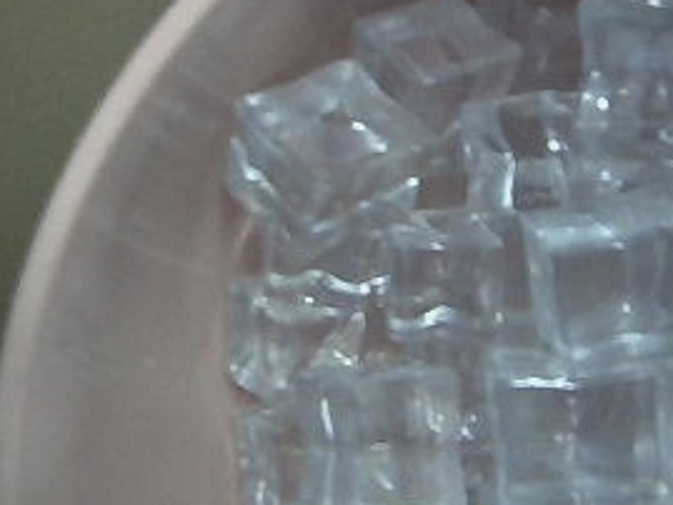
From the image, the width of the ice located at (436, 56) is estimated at 2 cm.
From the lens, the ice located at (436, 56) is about 19 cm away.
